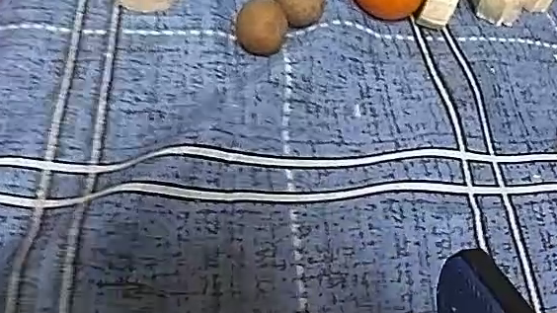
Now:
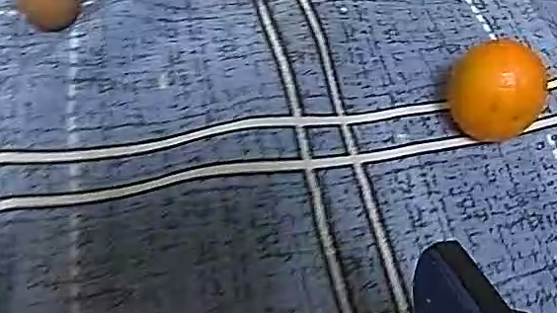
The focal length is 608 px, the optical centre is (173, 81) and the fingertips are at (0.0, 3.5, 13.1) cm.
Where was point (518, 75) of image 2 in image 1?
out of view
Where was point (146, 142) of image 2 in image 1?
[347, 158]
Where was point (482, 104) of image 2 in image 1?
out of view
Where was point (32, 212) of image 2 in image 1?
[256, 205]
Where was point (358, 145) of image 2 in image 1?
[504, 179]
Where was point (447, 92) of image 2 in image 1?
out of view
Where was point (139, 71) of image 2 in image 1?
[337, 99]
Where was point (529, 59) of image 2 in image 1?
out of view
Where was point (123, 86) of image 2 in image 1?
[325, 110]
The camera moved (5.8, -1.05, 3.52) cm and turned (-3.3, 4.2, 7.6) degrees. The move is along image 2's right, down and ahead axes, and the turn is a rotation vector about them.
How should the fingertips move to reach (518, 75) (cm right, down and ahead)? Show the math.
Match in image 1: out of view, so can't triangulate
Depth by eye ~ 16.3 cm
Right of the camera ~ 10.5 cm
Down from the camera ~ -0.2 cm
Offset = (right, down, depth) - fingertips = (10.5, -0.2, 16.3) - (0.0, 3.5, 13.1) = (10.5, -3.7, 3.2) cm
Would closing now pinch that exact spot? no
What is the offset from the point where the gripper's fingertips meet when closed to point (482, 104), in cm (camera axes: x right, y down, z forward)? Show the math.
Match in image 1: out of view, so can't triangulate
Depth by eye ~ 16.7 cm
Right of the camera ~ 9.3 cm
Down from the camera ~ 0.7 cm
Offset = (right, down, depth) - fingertips = (9.3, 0.7, 16.7) - (0.0, 3.5, 13.1) = (9.3, -2.8, 3.6) cm
Would closing now pinch that exact spot? no
